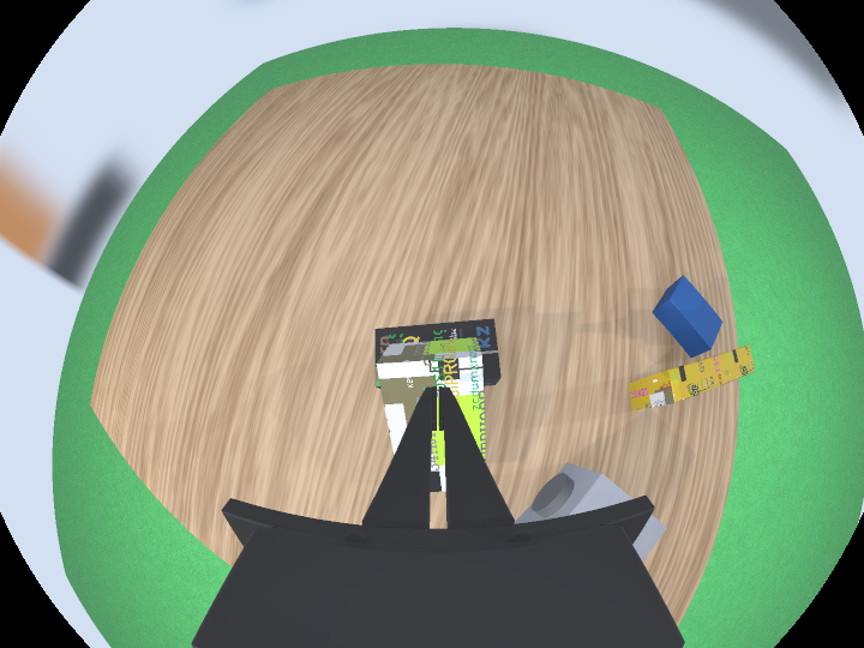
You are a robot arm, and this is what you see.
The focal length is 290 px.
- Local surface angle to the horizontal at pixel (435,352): 57 deg
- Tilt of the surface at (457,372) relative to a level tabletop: 33 deg
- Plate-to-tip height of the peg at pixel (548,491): 8 millimetres
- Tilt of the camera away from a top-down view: 21 deg
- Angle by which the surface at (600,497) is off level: 0 deg
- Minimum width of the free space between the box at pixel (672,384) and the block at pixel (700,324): 8 millimetres
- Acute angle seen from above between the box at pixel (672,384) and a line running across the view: 5 deg
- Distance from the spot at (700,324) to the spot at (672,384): 97 millimetres
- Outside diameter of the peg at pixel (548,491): 34 millimetres
